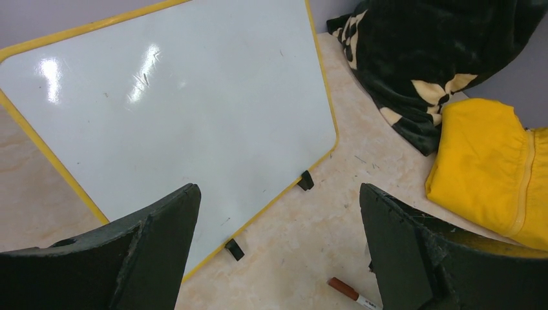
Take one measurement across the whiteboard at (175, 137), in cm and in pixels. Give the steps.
Real span ≈ 34.6 cm
Edge pixels: (61, 171), (326, 94)
Apparent span = sqrt((326 - 61)^2 + (171 - 94)^2) = 276 px
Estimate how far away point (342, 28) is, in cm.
71.1
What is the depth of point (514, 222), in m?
0.432
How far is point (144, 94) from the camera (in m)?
0.269
